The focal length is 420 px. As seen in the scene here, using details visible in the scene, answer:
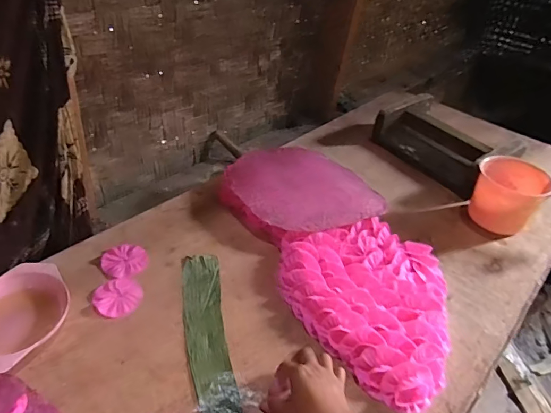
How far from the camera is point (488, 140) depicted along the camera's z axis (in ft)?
3.69

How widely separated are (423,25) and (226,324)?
1.63 metres

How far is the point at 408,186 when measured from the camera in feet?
3.42

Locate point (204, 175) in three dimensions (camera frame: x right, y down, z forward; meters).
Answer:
(-0.194, -0.085, 1.119)

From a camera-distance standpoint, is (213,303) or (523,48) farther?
(523,48)

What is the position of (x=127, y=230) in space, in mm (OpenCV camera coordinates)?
(-292, 47, 808)

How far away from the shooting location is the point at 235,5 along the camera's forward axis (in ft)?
3.22

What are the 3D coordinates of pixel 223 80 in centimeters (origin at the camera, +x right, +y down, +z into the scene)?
(-14.0, -33.8, 109.2)

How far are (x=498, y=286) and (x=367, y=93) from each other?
3.647 ft

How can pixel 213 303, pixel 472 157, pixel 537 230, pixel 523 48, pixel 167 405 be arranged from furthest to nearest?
pixel 523 48 > pixel 472 157 > pixel 537 230 > pixel 213 303 > pixel 167 405

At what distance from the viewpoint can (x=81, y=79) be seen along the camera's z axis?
0.79 metres

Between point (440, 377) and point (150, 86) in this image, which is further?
point (150, 86)

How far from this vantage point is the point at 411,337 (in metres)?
0.65

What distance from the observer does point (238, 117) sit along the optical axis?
1215 mm

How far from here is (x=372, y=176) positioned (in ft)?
3.53

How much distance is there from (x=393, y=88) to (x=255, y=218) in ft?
4.13

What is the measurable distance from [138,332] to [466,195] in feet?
2.62

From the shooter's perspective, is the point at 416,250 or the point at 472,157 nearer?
the point at 416,250

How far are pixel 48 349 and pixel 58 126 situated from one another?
33.8 cm

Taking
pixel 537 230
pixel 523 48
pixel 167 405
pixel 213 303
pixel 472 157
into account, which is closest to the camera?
pixel 167 405

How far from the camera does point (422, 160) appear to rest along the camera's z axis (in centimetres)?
109.7

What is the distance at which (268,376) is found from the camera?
23.82 inches

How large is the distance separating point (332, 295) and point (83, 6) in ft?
2.21
